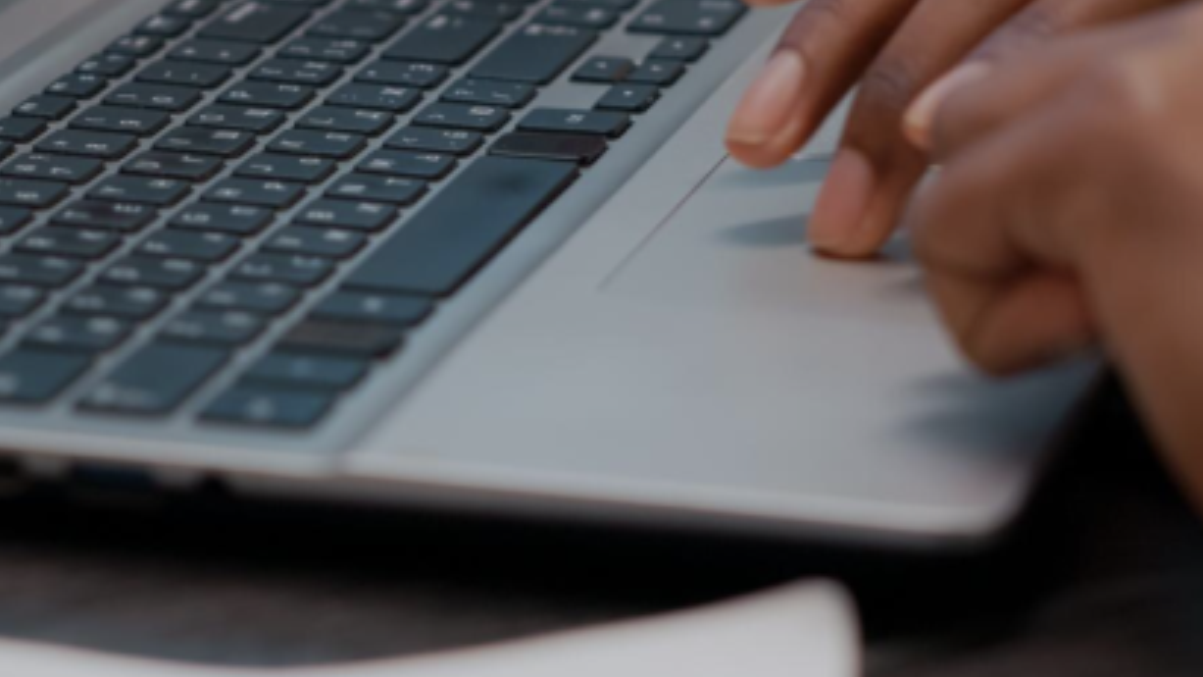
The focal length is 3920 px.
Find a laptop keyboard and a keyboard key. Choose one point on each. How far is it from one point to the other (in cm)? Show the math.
Laptop keyboard: at (230, 186), depth ~ 81.1 cm
Keyboard key: at (463, 228), depth ~ 77.5 cm
Difference in the image plane ~ 4.6 cm
Depth difference = 81.1 - 77.5 = 3.6 cm
Distance = sqrt(difference in the image plane**2 + depth difference**2) = sqrt(4.6**2 + 3.6**2) = 5.8 cm
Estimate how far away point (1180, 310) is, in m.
0.63
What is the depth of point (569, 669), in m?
0.62
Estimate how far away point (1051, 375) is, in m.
0.69
